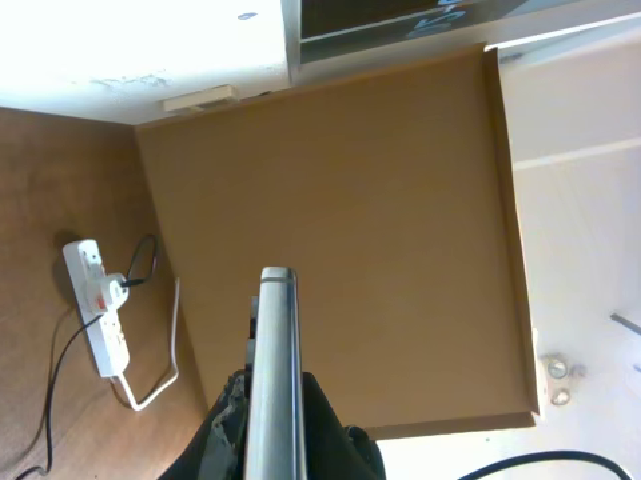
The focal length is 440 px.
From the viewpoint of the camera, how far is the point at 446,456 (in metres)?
2.653

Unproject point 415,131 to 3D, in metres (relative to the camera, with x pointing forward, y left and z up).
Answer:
(0.943, -0.200, 0.231)

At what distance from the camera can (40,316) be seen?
0.505 m

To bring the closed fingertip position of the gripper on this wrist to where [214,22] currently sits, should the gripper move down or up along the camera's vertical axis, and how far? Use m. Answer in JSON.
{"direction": "up", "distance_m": 0.234}

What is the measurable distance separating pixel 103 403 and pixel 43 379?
13.9cm

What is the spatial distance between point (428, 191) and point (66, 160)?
2.312 ft

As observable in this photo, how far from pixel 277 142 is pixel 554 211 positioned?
2132 millimetres

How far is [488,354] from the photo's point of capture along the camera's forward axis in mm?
1026

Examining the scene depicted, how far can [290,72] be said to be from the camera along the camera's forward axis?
748 mm

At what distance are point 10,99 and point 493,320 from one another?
98.8cm

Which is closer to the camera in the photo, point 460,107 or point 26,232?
point 26,232

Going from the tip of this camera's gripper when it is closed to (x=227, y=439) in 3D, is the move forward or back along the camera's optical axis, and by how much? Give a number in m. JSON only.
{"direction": "back", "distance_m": 0.031}

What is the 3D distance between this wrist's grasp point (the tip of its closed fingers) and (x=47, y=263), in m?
0.567

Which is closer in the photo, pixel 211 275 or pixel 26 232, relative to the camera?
pixel 26 232

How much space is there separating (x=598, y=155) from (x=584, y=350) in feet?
3.926

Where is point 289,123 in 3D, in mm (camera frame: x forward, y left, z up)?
(938, 70, 253)

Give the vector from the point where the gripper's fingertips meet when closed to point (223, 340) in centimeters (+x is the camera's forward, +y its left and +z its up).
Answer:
(93.9, 22.6, -21.0)

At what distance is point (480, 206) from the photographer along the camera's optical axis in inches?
38.26

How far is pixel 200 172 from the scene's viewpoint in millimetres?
958

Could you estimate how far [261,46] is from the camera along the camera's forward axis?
510 millimetres

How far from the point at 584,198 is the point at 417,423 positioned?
203.8cm

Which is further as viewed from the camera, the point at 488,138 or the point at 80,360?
the point at 488,138

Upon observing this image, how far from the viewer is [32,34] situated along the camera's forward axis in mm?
314

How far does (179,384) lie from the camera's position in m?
0.918

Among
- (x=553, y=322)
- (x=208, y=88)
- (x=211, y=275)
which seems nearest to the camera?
(x=208, y=88)

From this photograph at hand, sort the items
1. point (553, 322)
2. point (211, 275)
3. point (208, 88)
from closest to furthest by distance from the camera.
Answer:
point (208, 88)
point (211, 275)
point (553, 322)

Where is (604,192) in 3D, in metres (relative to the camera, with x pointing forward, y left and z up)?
(2.532, -1.561, 0.263)
